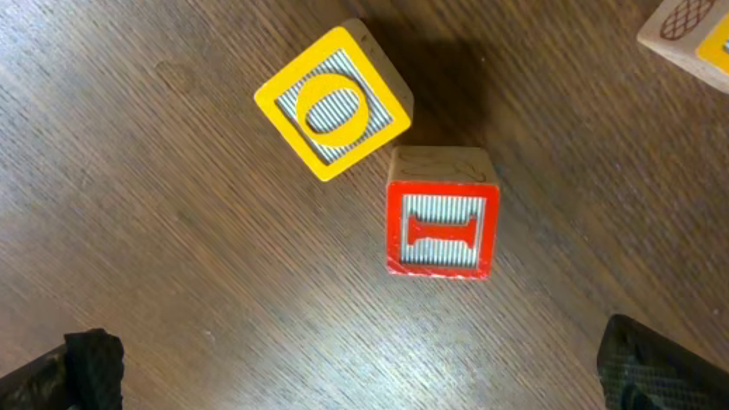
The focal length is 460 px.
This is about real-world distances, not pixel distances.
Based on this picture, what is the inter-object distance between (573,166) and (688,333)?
0.260 feet

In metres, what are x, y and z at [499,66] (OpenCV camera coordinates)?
(0.040, -0.041, 0.135)

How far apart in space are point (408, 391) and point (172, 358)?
10.8 cm

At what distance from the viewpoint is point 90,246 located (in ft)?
0.604

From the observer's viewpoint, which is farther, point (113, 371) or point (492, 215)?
point (492, 215)

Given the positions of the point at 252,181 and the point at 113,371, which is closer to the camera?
the point at 113,371

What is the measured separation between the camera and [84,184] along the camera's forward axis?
0.171 m

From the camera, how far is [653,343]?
3.20 inches

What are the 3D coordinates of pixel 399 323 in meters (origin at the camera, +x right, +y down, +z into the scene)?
(0.014, 0.047, 0.181)

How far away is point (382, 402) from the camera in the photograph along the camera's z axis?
201 millimetres

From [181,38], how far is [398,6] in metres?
0.070

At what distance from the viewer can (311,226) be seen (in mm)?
167

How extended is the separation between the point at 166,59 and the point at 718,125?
171mm

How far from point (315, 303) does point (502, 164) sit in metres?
0.089

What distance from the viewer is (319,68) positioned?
11.2 centimetres

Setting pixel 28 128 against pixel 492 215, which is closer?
pixel 492 215

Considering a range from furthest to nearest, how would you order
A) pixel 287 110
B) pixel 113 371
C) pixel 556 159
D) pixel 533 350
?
pixel 533 350 > pixel 556 159 > pixel 287 110 > pixel 113 371

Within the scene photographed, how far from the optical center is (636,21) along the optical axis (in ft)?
0.414

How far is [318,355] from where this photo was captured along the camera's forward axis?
194 millimetres

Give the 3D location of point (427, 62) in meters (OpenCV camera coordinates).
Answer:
(0.019, -0.043, 0.137)

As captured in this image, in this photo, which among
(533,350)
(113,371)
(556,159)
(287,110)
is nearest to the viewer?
(113,371)

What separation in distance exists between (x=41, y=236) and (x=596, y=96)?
21.5cm

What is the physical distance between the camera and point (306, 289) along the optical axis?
18.0cm
